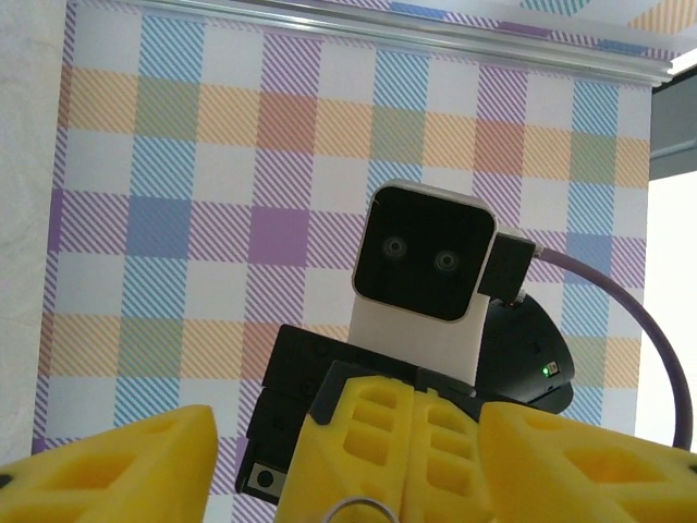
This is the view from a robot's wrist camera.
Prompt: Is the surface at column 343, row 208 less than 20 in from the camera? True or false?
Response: False.

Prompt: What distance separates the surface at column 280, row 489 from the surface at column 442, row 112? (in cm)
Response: 65.8 cm.

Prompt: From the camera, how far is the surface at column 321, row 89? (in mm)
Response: 661 mm.

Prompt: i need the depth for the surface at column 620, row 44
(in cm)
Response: 69.9 cm.

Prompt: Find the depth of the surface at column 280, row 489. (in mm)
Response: 154 mm.

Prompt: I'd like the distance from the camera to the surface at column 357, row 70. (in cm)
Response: 67.1 cm.

